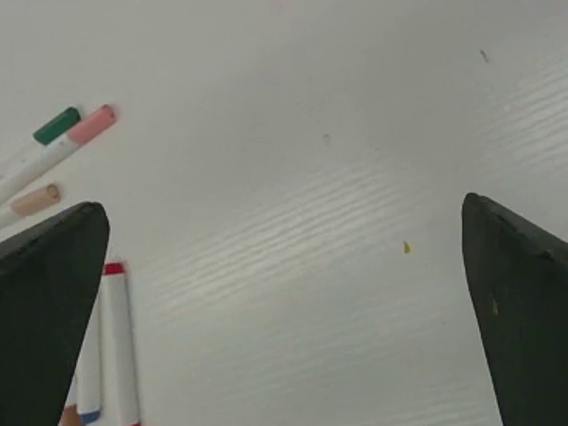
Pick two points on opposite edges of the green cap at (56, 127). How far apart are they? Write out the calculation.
Physical size: about 3.3 cm
Opposite edges: (38, 141), (77, 111)
Size in pixels = sqrt((77 - 38)^2 + (141 - 111)^2) = 49 px
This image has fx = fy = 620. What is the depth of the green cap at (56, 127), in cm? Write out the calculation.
Distance = focal length * physical size / size in pixels = 620 * 3.3 / 49 = 41.8 cm
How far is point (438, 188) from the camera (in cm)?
30.6
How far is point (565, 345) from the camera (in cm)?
9.0
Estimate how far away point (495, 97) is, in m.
0.301
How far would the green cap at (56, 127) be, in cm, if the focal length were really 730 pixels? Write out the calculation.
Distance = focal length * physical size / size in pixels = 730 * 3.3 / 49 = 49.2 cm
